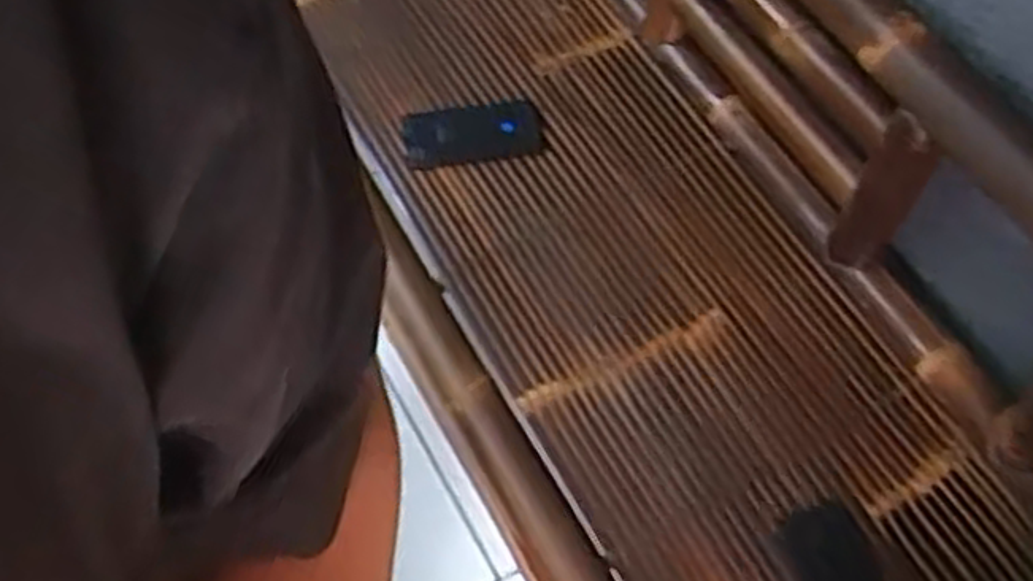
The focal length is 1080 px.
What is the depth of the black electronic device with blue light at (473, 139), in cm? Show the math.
Edges: (401, 142), (544, 125)
Actual size ≈ 17.2 cm
Size in pixels = √((544 − 401)² + (142 − 125)²) = 144 px
Distance = focal length × actual size / size in pixels = 1080 × 17.2 / 144 = 129.0 cm
